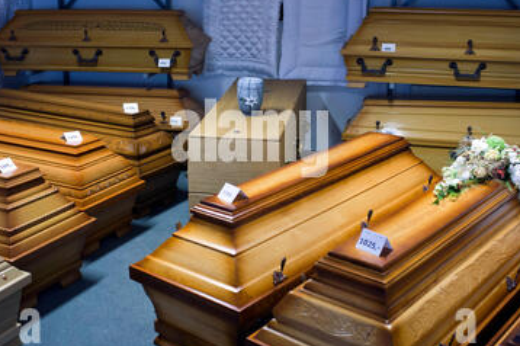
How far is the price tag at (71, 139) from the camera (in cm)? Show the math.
Edge pixels: (62, 138), (83, 138)
Real span ≈ 12.9 cm
Span in the image = 83 - 62 = 21 px
Focal length ≈ 570 px
Depth = focal length * real span / span in the image = 570 * 12.9 / 21 = 350.1 cm
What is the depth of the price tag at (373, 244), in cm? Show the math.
Edge pixels: (358, 237), (392, 251)
Real span ≈ 12.3 cm
Span in the image = sqrt((392 - 358)^2 + (251 - 237)^2) = 37 px
Depth = focal length * real span / span in the image = 570 * 12.3 / 37 = 189.5 cm
